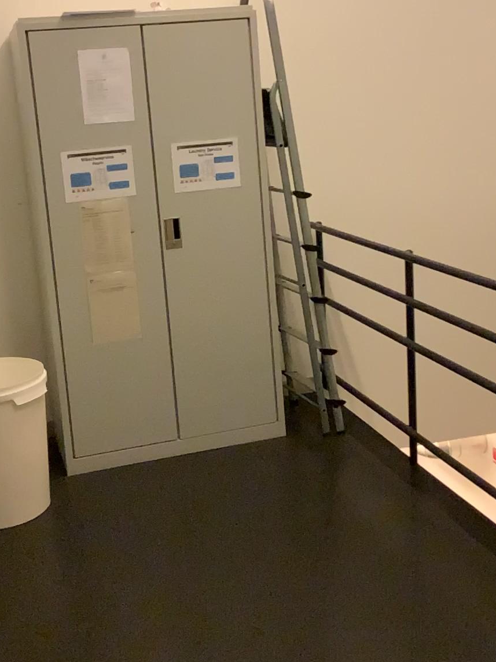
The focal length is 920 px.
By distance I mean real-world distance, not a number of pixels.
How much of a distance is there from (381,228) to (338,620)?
2.43 meters

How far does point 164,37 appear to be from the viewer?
12.1 ft

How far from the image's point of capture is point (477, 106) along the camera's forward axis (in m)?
4.76

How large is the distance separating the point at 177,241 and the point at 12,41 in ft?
3.59

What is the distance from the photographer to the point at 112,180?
3748 mm

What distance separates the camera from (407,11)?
453 centimetres

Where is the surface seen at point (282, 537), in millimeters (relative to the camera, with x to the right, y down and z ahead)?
(117, 722, 3350)

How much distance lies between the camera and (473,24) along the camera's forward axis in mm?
4647

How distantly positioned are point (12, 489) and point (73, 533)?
1.00ft

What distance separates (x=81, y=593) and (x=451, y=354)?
1594 mm

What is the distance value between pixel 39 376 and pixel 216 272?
0.89 meters

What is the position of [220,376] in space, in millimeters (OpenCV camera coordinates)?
(-120, 199, 4117)

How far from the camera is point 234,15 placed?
3.75m

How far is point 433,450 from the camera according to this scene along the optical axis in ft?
12.1

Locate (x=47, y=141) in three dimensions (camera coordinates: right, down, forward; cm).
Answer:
(-81, -76, 365)

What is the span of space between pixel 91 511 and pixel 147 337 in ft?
2.52

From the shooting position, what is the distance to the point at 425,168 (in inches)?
187

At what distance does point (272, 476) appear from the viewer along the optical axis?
3.87 metres
